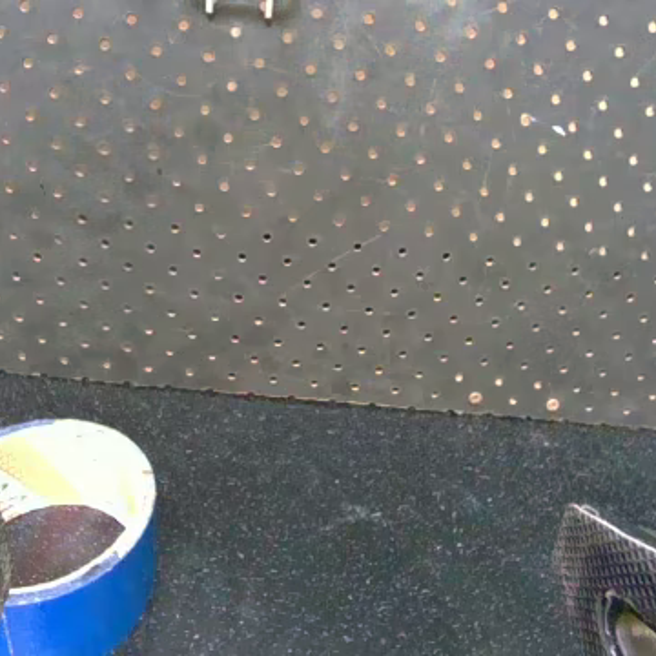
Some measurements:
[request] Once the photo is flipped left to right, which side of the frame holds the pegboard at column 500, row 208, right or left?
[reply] left
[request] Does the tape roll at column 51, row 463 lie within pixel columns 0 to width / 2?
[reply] yes
